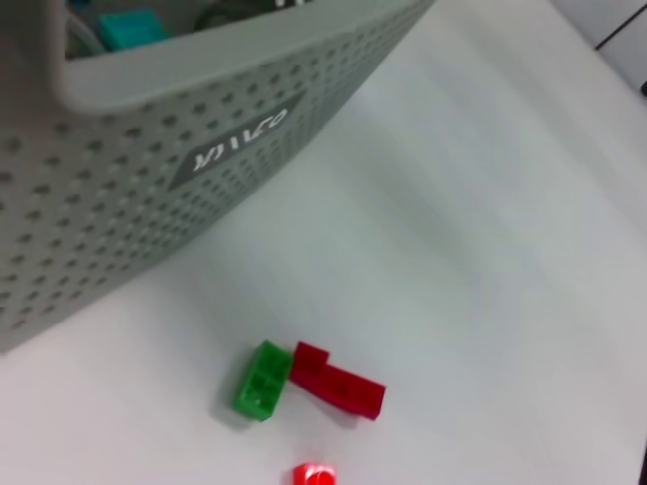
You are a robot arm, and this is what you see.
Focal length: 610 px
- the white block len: Not in frame
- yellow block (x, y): Not in view
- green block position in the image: (x=261, y=379)
